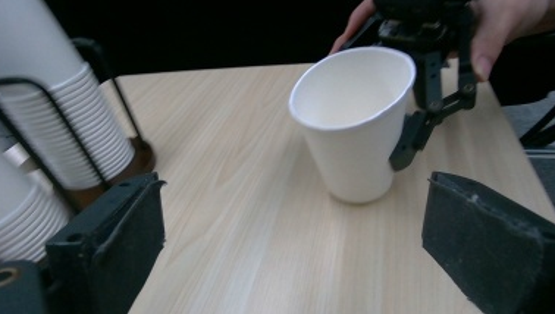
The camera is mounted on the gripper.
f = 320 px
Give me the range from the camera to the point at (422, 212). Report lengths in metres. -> It's roughly 0.240 metres from the lens.
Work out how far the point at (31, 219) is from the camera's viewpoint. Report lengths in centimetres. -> Its depth is about 22.8 centimetres.
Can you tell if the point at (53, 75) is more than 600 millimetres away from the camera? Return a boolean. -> false
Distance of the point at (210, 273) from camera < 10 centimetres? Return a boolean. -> false
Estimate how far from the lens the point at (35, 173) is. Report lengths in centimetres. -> It's roughly 35.5 centimetres from the lens.
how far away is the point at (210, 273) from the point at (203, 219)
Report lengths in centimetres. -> It comes to 5.5 centimetres.
